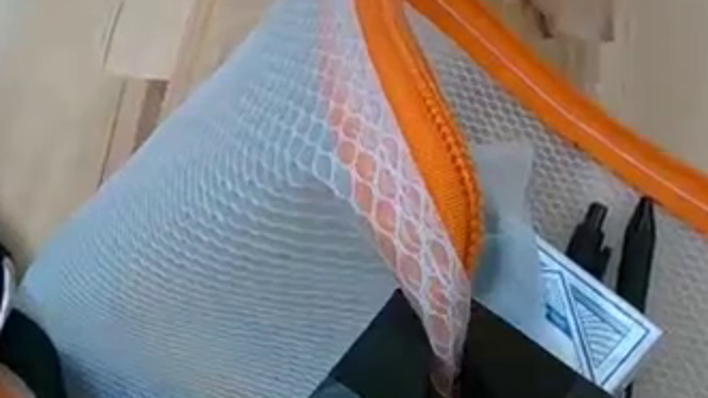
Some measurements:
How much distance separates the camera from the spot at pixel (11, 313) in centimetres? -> Approximately 25.5 cm
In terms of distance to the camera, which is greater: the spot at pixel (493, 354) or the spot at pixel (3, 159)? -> The spot at pixel (3, 159)
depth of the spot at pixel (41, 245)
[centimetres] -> Approximately 28.3 cm
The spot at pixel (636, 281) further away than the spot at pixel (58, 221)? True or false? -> False
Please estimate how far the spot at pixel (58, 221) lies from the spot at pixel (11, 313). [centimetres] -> Approximately 4.4 cm
